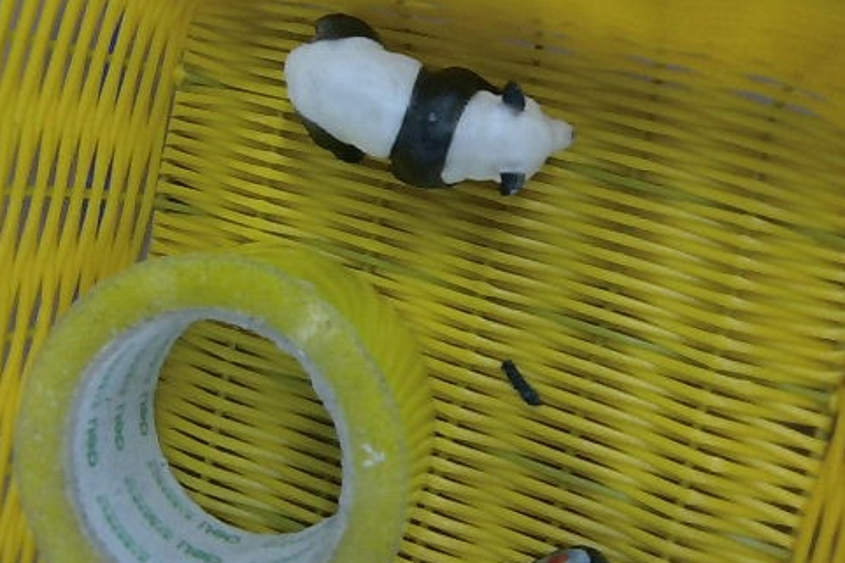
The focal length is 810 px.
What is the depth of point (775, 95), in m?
0.232
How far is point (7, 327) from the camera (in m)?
0.253
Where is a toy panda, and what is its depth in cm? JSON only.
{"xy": [444, 125], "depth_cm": 21.7}
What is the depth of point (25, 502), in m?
0.235
